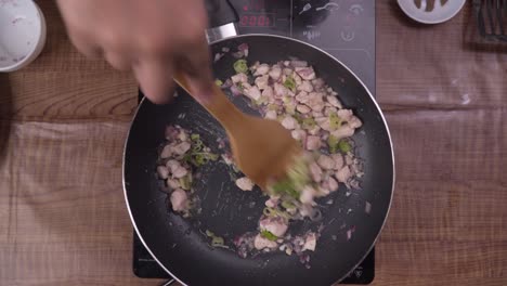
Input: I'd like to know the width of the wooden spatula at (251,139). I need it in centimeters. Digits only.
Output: 5.2
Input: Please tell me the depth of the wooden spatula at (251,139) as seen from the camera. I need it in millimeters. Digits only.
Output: 724
